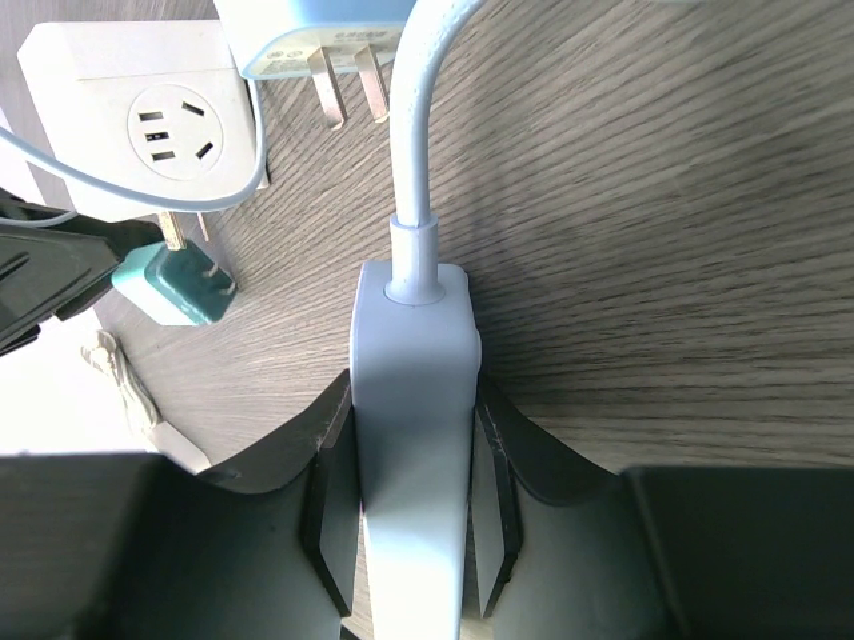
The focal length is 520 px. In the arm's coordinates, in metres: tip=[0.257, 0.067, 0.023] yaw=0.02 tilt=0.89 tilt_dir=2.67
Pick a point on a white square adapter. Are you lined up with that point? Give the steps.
White square adapter: pixel (143, 107)
Where the gripper would land if lowered straight down: (454, 364)
Gap right in the image ~ -0.103 m
Gap up in the image ~ 0.067 m
Image right, in the arm's axes = (cos(yaw), sin(yaw)) = (cos(0.02), sin(0.02)) = (1.000, 0.020)
Image up, in the arm's axes = (-sin(yaw), cos(yaw)) = (-0.020, 1.000)
Move = gap right * image right + gap up * image up = -0.103 * (1.000, 0.020) + 0.067 * (-0.020, 1.000) = (-0.104, 0.065) m
New position = tip + move = (0.257, 0.067) + (-0.104, 0.065) = (0.153, 0.132) m
Length of the move = sqrt((-0.104)**2 + 0.065**2) = 0.123 m
Lined up (within 0.02 m)? 0.123 >= 0.02, so no
